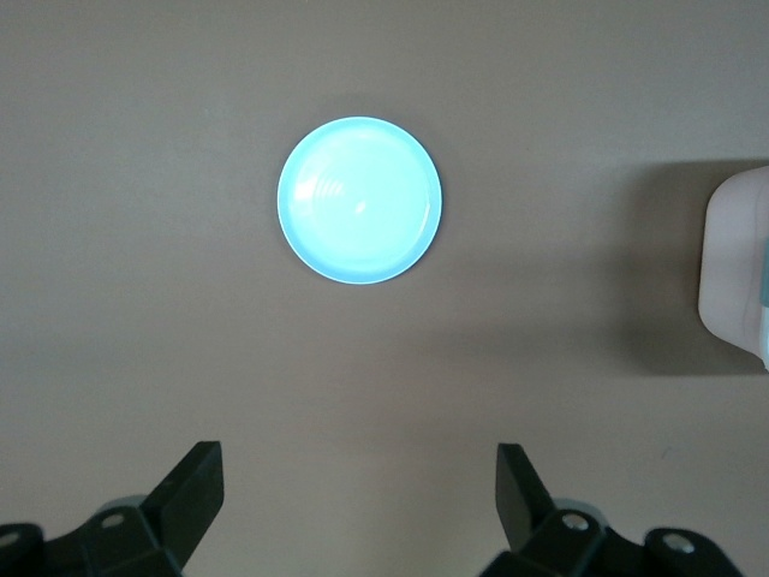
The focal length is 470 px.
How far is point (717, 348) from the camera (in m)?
0.569
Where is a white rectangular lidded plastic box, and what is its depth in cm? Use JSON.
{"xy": [735, 265], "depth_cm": 47.3}
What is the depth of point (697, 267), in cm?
55.3
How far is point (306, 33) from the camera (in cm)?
51.1
